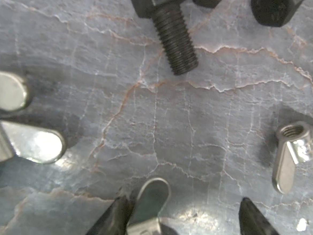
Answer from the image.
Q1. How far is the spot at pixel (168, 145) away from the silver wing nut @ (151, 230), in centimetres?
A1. ~4.0 cm

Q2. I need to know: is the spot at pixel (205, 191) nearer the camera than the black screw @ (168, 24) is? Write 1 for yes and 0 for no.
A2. 0

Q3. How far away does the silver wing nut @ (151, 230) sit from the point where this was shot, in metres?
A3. ~0.096 m

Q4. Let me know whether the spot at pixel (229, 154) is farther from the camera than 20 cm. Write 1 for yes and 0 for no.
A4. 0

